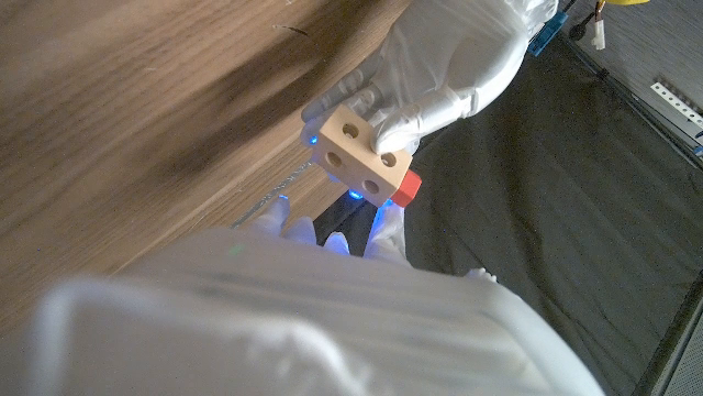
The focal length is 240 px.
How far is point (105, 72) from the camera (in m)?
0.14
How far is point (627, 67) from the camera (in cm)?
164.1
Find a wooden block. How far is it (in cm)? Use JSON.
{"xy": [371, 172], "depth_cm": 15.2}
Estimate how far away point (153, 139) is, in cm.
18.4
